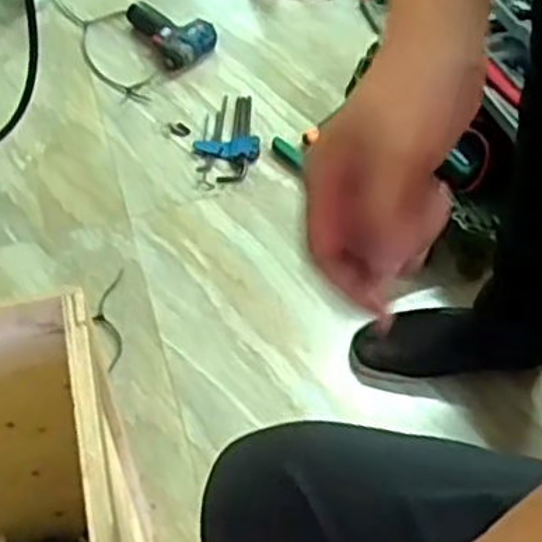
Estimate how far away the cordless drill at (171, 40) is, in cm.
158.6
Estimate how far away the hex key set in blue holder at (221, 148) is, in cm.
142.1
